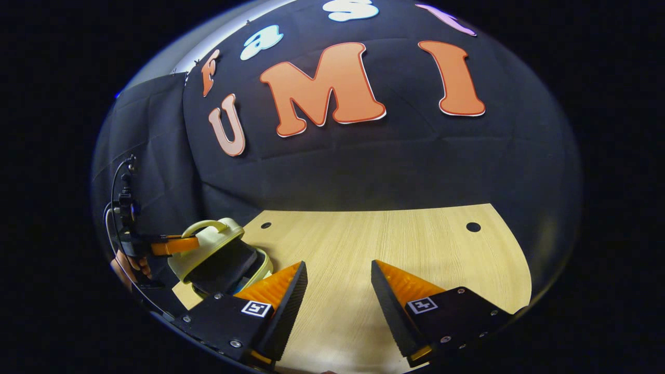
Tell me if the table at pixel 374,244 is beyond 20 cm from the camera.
Yes.

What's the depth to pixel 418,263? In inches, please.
14 in.

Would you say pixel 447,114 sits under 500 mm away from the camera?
Yes.

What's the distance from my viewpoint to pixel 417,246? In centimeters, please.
41 cm.

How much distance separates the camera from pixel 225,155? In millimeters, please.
634 mm.

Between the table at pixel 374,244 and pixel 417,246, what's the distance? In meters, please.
0.13 m.

